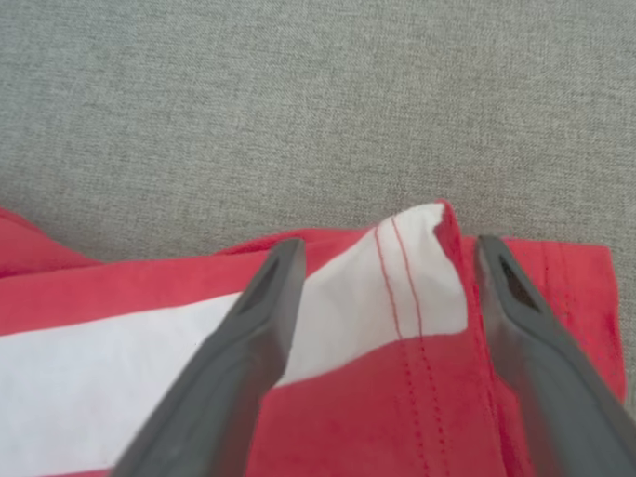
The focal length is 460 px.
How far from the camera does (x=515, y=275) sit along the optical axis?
8.8cm

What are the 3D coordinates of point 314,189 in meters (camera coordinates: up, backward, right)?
(0.018, -0.166, -0.001)

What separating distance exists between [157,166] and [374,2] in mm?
104

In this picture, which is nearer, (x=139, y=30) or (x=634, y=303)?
(x=634, y=303)

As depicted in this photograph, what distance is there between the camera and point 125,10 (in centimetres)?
20.0

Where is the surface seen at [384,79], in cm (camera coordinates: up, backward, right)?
(6.0, -16.8, 2.5)

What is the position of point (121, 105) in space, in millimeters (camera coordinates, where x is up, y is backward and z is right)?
(51, -190, -74)

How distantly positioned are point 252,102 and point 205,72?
0.02 m

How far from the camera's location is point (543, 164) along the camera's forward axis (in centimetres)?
14.9

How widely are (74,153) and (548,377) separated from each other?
0.19m

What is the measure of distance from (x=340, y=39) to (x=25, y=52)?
130 mm

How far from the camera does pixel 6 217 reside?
176mm

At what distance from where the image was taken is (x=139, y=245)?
0.18 m

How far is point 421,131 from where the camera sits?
0.528 ft

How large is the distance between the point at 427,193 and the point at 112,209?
0.12 meters

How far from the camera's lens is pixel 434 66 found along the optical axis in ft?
0.54

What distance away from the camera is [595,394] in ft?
0.20

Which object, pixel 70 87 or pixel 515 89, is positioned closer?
pixel 515 89

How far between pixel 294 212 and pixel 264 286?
0.237ft

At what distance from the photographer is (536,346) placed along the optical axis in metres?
0.07

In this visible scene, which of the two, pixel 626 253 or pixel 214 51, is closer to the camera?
pixel 626 253
